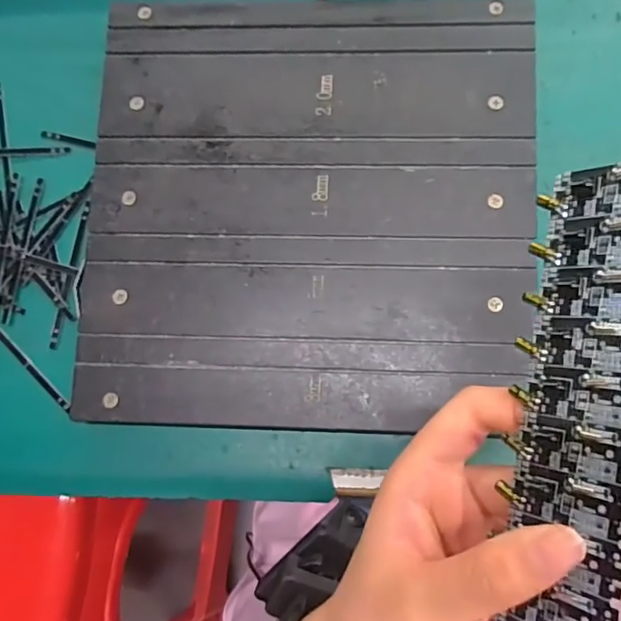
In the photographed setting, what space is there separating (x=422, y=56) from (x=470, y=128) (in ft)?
0.153

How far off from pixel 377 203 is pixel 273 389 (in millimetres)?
108

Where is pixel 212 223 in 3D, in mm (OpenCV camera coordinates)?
(-49, -43, 279)

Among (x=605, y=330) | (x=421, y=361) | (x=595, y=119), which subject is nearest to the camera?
(x=605, y=330)

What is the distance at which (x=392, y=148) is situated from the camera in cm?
27.5

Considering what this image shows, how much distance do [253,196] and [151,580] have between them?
88.2cm

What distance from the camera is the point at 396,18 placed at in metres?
0.290

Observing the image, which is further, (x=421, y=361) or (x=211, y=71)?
(x=211, y=71)

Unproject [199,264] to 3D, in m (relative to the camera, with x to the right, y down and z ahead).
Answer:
(-0.055, -0.023, 0.276)

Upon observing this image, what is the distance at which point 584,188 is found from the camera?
0.160 metres

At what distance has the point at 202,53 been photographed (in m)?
0.300

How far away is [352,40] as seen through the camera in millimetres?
289

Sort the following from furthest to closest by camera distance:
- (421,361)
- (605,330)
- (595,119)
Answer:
(595,119) > (421,361) > (605,330)

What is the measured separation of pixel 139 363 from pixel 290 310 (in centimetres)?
8.0

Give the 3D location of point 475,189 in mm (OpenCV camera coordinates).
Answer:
(83, -60, 264)

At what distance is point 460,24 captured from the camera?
28.5cm

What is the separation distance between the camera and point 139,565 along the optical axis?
0.921 meters

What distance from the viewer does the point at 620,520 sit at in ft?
0.441

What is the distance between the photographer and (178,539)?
3.175ft

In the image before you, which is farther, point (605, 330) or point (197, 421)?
point (197, 421)

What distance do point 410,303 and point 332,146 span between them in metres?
0.092

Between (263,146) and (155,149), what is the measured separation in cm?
5.7
